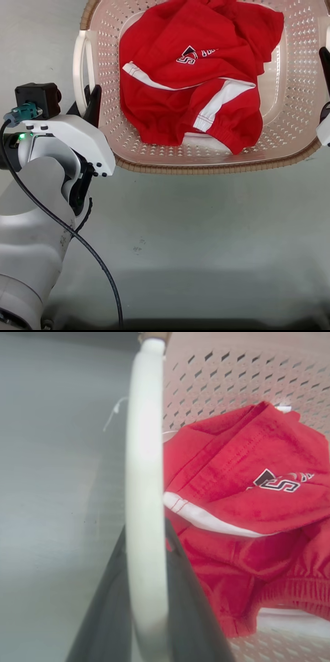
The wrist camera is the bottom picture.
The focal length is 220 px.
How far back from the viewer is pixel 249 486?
0.191m

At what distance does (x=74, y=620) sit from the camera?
0.208 m

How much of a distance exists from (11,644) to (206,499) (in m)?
0.220

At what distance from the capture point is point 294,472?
0.646 feet

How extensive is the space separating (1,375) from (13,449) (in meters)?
0.080

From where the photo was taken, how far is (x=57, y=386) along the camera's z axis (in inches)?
9.21

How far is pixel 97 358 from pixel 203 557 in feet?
0.783

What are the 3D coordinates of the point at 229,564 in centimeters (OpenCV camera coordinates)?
(5.2, 5.5, 18.1)

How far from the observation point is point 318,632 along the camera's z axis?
0.563 feet

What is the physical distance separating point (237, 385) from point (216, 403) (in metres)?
0.021

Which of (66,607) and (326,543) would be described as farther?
(66,607)

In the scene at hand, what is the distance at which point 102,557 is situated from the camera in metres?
0.223

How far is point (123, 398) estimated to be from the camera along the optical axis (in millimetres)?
251

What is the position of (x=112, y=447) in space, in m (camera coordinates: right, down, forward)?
(-0.056, -0.052, 0.241)

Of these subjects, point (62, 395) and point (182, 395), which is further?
point (62, 395)

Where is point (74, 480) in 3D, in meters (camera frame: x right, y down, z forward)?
(-0.092, -0.016, 0.226)

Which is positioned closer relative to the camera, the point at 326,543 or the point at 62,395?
the point at 326,543

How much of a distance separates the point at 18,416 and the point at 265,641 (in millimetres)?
301

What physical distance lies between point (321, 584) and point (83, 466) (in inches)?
8.69

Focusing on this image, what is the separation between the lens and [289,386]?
0.649 feet

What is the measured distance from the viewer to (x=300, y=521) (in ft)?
0.551
